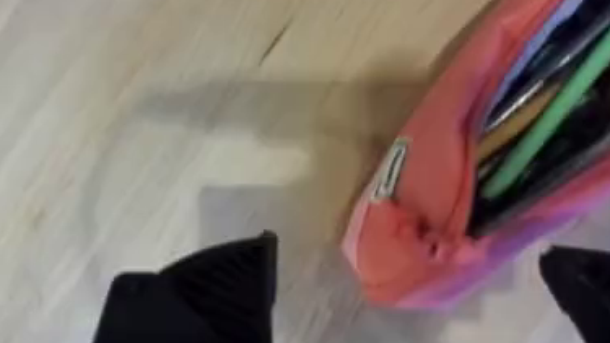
6 inches: is the point at 30,116 farther than that from the camera?
[A] Yes
[B] No
A

From this vantage point, how far off is the point at 113,329?
[A] 9 inches
[B] 5 inches
[C] 31 inches
[D] 17 inches
B

Where along the depth axis is the point at 355,337, counting from the camera?
[A] 22 inches
[B] 14 inches
[C] 35 inches
B

